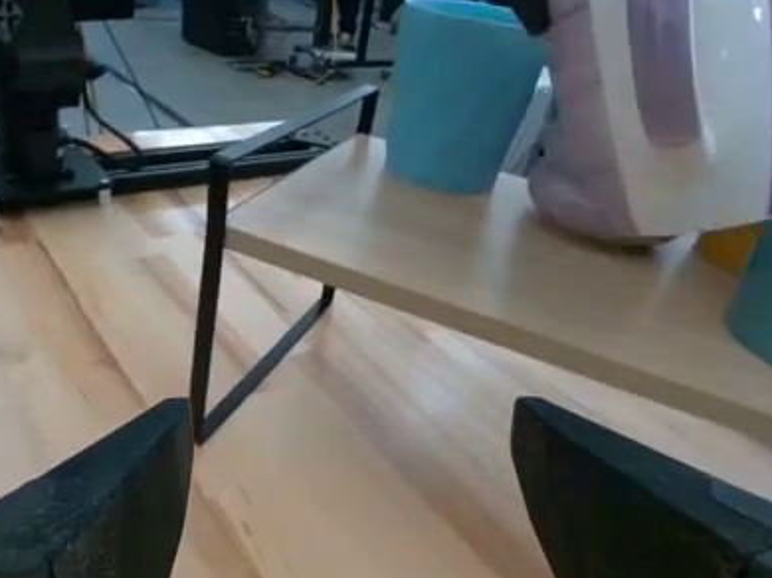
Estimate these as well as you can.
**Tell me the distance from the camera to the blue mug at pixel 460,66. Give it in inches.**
about 13.6 inches

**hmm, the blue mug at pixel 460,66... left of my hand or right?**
right

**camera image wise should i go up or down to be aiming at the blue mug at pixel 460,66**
up

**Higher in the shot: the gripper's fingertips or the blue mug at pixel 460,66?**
the blue mug at pixel 460,66

